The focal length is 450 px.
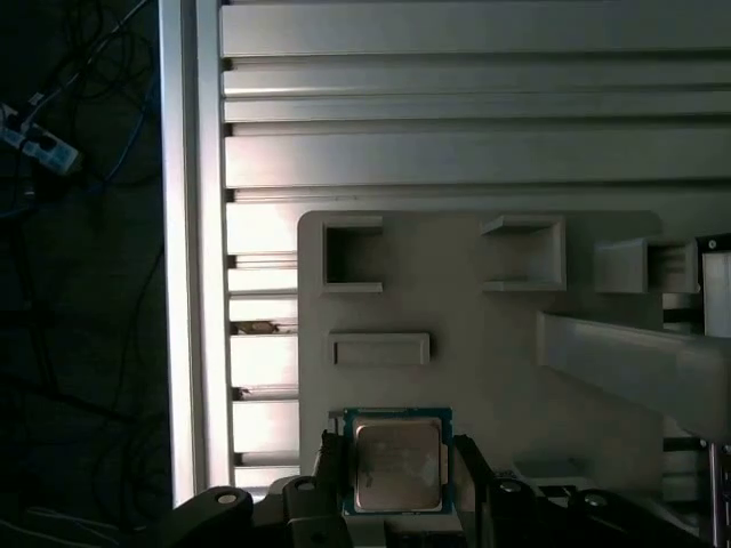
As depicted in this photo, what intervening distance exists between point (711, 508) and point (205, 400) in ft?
1.015

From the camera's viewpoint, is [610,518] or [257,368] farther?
[257,368]

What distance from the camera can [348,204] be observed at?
10.80 inches

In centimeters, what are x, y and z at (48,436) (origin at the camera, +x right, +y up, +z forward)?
(-77.9, -38.5, 109.7)

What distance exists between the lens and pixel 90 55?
1.095 m

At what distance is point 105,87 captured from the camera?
1097mm

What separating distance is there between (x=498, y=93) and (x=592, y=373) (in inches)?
6.78

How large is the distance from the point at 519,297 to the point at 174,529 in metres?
0.222

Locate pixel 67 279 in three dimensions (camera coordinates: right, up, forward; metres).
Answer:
(-0.726, 0.003, 1.091)

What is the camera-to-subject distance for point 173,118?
0.269 meters

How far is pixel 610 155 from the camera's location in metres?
0.274

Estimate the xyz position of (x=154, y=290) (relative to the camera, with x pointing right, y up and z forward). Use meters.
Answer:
(-0.516, -0.025, 1.101)

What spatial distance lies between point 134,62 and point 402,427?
1.257 m

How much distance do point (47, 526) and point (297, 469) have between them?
4.020 feet

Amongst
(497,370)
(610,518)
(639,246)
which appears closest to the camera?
(610,518)

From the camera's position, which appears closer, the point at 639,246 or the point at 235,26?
the point at 639,246

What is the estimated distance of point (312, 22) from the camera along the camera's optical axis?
271 mm

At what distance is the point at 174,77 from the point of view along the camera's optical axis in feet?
0.880

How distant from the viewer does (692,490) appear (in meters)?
0.277

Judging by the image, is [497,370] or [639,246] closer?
[639,246]

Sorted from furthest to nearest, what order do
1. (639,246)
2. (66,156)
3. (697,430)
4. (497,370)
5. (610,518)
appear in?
(66,156)
(497,370)
(639,246)
(697,430)
(610,518)

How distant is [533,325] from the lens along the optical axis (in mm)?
267

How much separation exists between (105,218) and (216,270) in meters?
1.000
